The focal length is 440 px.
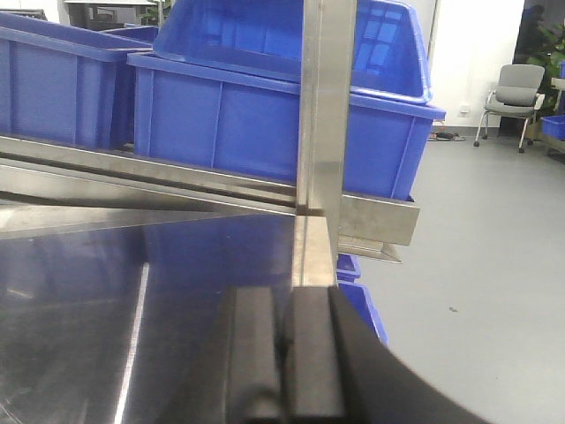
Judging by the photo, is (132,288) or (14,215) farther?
(14,215)

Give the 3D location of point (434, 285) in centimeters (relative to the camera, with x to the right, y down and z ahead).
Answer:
(68.2, 39.4, 197.2)

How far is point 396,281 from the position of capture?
1995 millimetres

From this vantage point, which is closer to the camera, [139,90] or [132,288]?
[132,288]

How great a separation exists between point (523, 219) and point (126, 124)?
2.715 m

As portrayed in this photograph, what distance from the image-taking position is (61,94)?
2.132ft

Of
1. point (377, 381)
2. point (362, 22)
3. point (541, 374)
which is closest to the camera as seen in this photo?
point (377, 381)

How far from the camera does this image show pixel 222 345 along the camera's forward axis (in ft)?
0.299

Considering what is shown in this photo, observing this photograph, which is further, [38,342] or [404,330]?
[404,330]

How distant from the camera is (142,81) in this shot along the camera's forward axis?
0.642 meters

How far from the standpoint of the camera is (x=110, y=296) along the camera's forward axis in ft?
1.326

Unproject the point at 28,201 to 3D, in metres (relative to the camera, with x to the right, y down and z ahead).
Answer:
(-0.361, 0.006, 0.629)

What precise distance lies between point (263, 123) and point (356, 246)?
255mm

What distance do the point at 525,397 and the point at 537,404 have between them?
3.5 cm

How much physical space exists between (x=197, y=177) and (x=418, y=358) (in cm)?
120.6

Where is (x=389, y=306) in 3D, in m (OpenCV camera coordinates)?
(0.442, 0.446, 1.810)

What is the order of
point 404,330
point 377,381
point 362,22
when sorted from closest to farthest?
point 377,381 < point 362,22 < point 404,330

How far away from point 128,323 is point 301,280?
0.167 meters

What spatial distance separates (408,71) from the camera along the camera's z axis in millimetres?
773

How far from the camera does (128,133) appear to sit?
0.740m

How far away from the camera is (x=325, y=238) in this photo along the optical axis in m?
0.541

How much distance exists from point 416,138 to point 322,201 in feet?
0.581

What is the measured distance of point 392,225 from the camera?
2.211ft
